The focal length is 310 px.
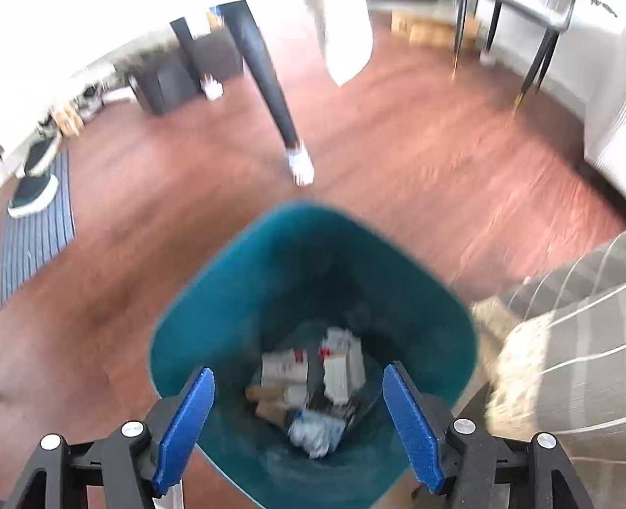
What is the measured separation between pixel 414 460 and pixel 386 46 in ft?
4.708

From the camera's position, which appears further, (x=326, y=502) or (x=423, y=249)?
(x=423, y=249)

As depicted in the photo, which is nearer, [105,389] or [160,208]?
[105,389]

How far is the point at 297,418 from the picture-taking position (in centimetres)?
40.0

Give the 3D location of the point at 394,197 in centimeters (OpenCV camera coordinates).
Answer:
(17.7, -12.7, 64.4)

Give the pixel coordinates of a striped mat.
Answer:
(36, 229)

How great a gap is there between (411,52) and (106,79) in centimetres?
130.5

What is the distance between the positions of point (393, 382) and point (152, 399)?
52.0 cm

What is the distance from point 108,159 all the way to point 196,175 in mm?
390

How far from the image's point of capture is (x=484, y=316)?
40.5 centimetres

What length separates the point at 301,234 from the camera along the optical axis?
30.9cm

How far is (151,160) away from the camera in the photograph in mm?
754

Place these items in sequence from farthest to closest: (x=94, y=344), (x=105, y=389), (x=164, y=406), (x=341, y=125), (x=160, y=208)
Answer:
(x=341, y=125) → (x=160, y=208) → (x=94, y=344) → (x=105, y=389) → (x=164, y=406)

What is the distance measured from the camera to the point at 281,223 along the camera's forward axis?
28.4 centimetres

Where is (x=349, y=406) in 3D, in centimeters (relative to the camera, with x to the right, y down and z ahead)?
(5.8, 22.5, 41.3)

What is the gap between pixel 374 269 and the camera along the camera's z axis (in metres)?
0.298

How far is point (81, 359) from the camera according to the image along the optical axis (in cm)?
48.3

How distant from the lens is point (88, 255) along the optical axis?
0.611m
